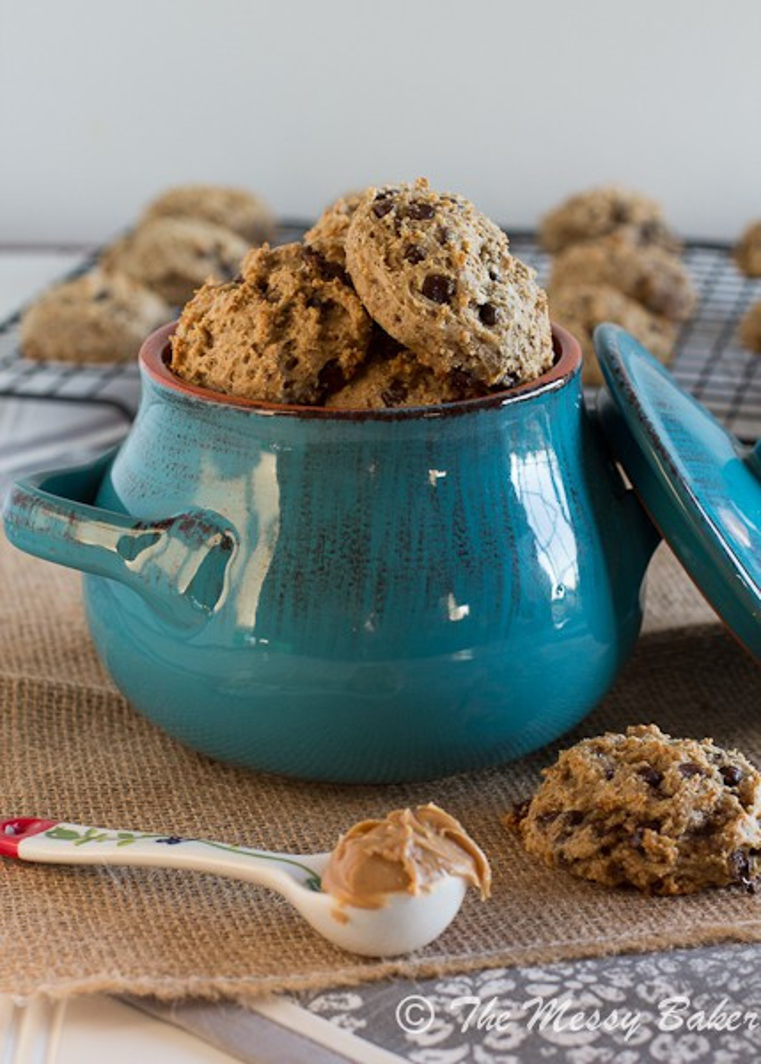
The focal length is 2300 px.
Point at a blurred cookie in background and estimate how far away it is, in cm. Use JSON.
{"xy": [91, 320], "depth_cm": 96.4}
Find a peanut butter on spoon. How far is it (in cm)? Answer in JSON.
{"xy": [403, 857], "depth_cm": 51.3}
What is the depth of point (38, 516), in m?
0.586
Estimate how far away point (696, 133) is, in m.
1.224
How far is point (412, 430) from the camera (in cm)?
55.6
